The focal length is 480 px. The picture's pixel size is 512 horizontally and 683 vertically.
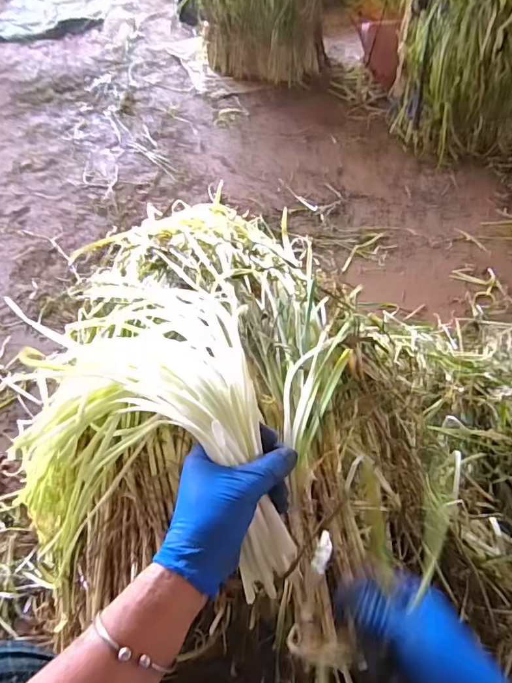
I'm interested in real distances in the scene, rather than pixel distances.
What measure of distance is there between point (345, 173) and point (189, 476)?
4.441 feet

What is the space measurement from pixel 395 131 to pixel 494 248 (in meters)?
0.560

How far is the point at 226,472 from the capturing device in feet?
1.063

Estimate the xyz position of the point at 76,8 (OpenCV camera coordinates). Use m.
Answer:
(-0.789, -1.445, 2.378)

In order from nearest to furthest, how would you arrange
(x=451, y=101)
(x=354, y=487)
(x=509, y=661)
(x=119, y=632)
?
(x=119, y=632) → (x=354, y=487) → (x=509, y=661) → (x=451, y=101)

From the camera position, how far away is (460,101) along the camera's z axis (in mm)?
1361

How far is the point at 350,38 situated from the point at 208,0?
1.906ft

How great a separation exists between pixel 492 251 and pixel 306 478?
1112mm

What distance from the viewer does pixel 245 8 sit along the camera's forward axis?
1688 millimetres

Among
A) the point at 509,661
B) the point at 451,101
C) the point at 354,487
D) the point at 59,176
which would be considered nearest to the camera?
the point at 354,487

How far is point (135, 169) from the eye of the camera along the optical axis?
156.8cm

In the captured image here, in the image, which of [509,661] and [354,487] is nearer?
[354,487]

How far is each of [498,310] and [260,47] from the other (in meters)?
1.244

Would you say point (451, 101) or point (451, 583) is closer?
point (451, 583)

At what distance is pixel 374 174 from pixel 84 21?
1.585 m

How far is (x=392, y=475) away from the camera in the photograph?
532 millimetres

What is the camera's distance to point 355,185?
4.802 feet

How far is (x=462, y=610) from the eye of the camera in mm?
534

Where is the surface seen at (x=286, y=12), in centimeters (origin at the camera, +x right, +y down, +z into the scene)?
(10.5, -103.2, 169.3)

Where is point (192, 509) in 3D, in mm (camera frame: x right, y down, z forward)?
(-42, 115, 312)

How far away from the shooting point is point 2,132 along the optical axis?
171.8 cm

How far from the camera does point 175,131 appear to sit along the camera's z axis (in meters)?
1.678

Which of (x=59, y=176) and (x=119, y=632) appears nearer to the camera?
(x=119, y=632)
